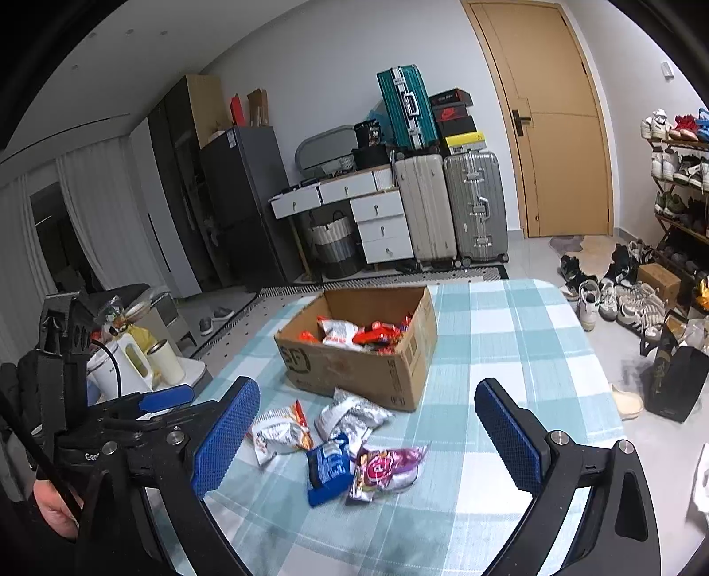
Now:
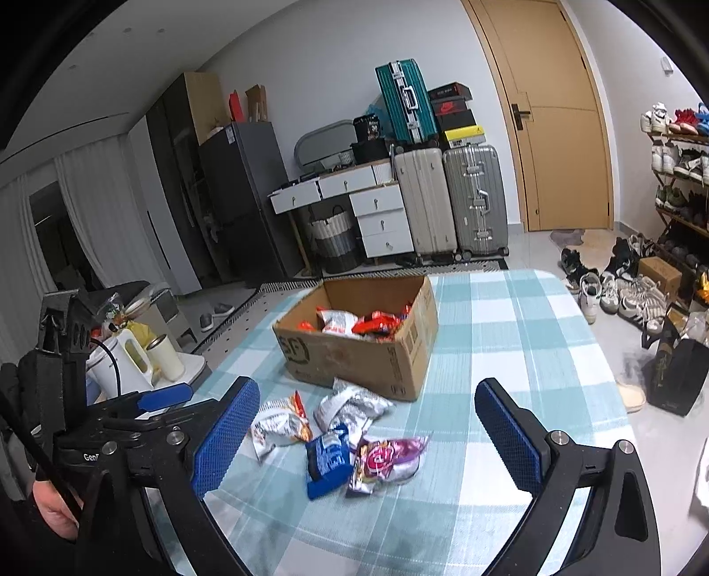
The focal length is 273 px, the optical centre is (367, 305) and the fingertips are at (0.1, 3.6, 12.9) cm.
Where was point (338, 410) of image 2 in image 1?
[339, 419]
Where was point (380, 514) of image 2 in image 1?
[379, 521]
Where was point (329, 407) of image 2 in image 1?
[330, 417]
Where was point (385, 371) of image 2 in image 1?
[385, 383]
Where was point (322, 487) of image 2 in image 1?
[323, 494]
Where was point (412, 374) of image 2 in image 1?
[411, 385]
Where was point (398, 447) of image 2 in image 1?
[397, 457]
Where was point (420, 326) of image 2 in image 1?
[419, 338]
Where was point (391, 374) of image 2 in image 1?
[391, 385]
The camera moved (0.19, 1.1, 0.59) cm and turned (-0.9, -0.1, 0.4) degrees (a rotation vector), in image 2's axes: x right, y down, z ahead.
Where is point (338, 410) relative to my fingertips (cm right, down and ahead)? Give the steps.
In image 1: (339, 419)
Lens distortion: small
With the camera's turn undone = (339, 419) rotated by (0.9, 0.1, -0.4) degrees = (340, 414)
Disparity in y = 414 - 410 = 4 px, too small to triangulate
Estimated depth ~ 32.7 cm
Right of the camera ~ -3.6 cm
Down from the camera ~ 13.3 cm
Offset = (right, down, depth) - fingertips = (-3.6, 13.3, 32.7) - (0.1, 3.6, 12.9) = (-3.7, 9.7, 19.8) cm
If I closed now, would that point be between the fingertips? no
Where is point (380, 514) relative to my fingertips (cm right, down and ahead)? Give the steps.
In image 1: (379, 521)
Lens distortion: too large to triangulate
Estimated depth ~ 22.8 cm
Right of the camera ~ 1.5 cm
Down from the camera ~ 22.3 cm
Offset = (right, down, depth) - fingertips = (1.5, 22.3, 22.8) - (0.1, 3.6, 12.9) = (1.4, 18.7, 9.9) cm
If I closed now, would that point be between the fingertips? no
